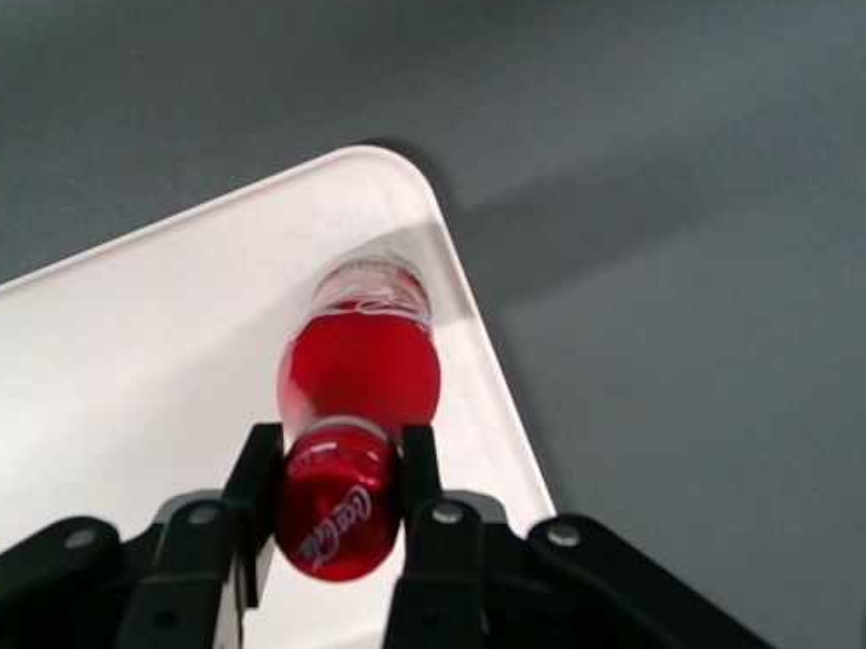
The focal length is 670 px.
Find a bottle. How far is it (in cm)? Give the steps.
Pixel: (360, 366)
Edge pixels: (280, 415), (429, 417)
Span in the image = sqrt((429 - 280)^2 + (417 - 415)^2) = 149 px
True span ≈ 4.1 cm
Depth = focal length * true span / span in the image = 670 * 4.1 / 149 = 18.4 cm
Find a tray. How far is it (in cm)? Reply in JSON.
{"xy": [98, 387], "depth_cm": 34.6}
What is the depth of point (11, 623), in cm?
8.9
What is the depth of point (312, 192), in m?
0.319
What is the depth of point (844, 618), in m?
0.366
